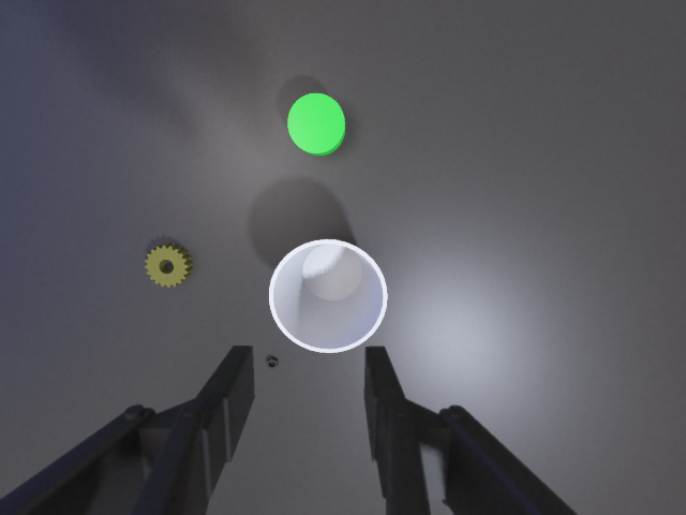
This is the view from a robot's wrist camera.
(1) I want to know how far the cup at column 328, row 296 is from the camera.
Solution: 34.5 centimetres
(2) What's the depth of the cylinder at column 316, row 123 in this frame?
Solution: 28.5 centimetres
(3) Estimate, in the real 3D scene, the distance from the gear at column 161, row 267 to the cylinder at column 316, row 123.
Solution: 18.5 centimetres
